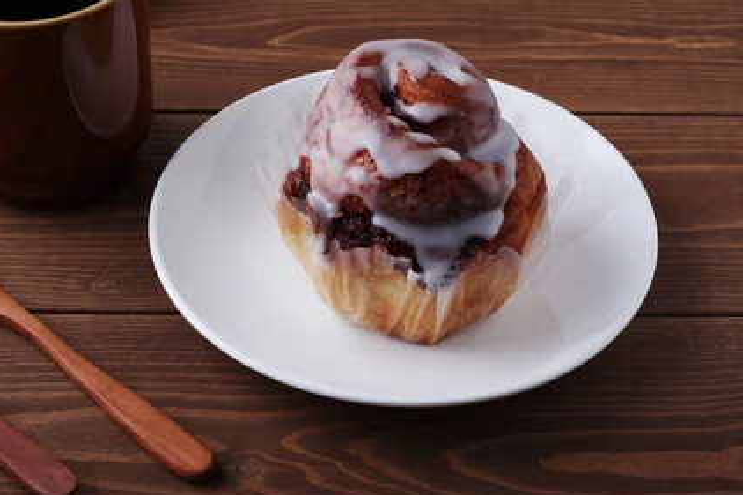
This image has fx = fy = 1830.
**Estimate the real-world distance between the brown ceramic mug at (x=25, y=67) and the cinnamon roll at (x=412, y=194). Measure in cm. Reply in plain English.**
The cinnamon roll at (x=412, y=194) lies at a distance from the brown ceramic mug at (x=25, y=67) of about 14.0 cm.

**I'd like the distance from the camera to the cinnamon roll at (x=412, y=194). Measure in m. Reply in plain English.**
The cinnamon roll at (x=412, y=194) sits 0.582 m from the camera.

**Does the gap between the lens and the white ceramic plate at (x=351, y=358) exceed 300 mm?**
Yes.

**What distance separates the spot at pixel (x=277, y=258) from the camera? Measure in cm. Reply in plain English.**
The spot at pixel (x=277, y=258) sits 63.7 cm from the camera.

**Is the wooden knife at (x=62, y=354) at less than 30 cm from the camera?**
No.

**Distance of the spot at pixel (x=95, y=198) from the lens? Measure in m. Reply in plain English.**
The spot at pixel (x=95, y=198) has a depth from the camera of 0.677 m.

